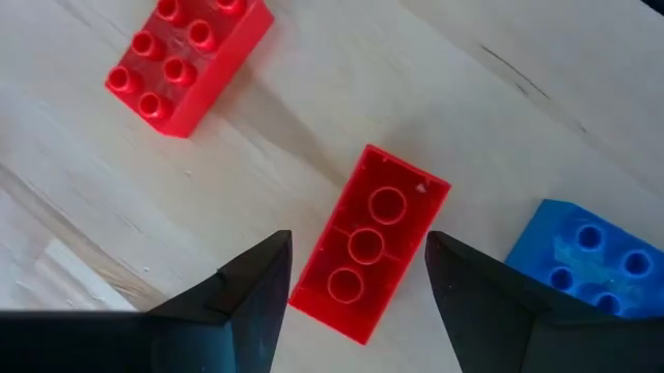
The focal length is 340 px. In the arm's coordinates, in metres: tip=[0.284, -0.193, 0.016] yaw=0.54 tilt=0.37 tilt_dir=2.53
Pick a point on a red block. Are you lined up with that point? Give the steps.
Red block: at (368, 244)
Where the gripper would land: (366, 245)
Gap right in the picture ≈ 0.001 m
Gap up in the picture ≈ 0.000 m
Picture right, in the arm's axes = (cos(yaw), sin(yaw)) = (cos(0.54), sin(0.54)) = (0.858, 0.514)
Picture up, in the arm's axes = (-sin(yaw), cos(yaw)) = (-0.514, 0.858)
Move = gap right · picture right + gap up · picture up = 0.001 · (0.858, 0.514) + 0.000 · (-0.514, 0.858) = (0.001, 0.001) m
Goal = tip + move = (0.284, -0.193) + (0.001, 0.001) = (0.285, -0.192) m
Length of the move = √(0.001² + 0.001²) = 0.001 m
Lined up (within 0.02 m)? 0.001 < 0.02, so yes
